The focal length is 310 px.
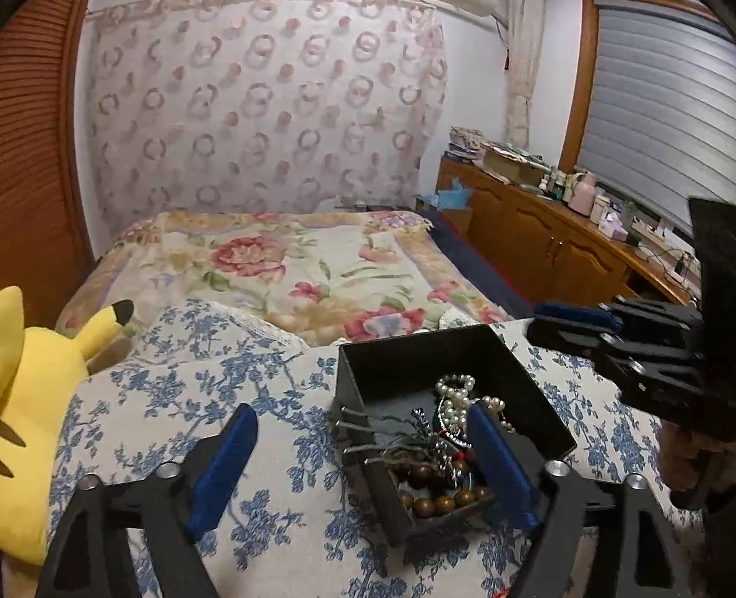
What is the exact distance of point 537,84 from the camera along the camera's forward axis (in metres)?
1.554

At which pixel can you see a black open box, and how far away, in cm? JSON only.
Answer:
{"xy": [415, 354], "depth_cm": 23.1}

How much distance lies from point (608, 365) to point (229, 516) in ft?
0.758

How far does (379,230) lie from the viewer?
1270 millimetres

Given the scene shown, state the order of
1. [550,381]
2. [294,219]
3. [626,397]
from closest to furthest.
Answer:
[626,397] → [550,381] → [294,219]

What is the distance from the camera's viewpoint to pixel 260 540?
13.7cm

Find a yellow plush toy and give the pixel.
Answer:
(20,414)

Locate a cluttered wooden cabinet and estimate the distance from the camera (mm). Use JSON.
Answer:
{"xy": [556, 232], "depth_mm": 1317}

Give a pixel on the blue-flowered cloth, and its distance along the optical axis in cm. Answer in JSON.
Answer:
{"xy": [263, 536], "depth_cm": 14.0}

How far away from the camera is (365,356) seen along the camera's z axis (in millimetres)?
214

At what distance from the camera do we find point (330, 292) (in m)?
0.857

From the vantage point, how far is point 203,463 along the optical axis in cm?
7.0

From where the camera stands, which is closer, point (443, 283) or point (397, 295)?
point (397, 295)

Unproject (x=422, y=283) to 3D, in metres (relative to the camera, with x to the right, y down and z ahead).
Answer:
(0.168, -0.050, 0.961)

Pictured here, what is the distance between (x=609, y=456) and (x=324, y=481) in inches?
10.46

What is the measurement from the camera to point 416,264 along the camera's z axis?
3.508 ft

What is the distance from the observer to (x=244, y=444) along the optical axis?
92 millimetres

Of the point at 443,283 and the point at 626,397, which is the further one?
the point at 443,283

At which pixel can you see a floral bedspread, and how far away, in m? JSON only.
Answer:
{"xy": [288, 268], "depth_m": 0.944}

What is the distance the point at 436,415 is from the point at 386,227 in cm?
113.8

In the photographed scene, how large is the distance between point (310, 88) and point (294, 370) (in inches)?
75.03

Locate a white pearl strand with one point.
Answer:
[458, 399]

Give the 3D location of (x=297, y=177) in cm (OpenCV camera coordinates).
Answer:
(-44.8, -79.0, 187.2)
